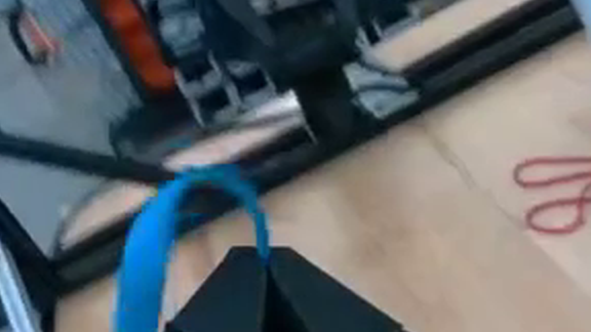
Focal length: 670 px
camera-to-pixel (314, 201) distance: 65 cm
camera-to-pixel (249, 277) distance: 9 cm
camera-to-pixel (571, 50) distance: 69 cm
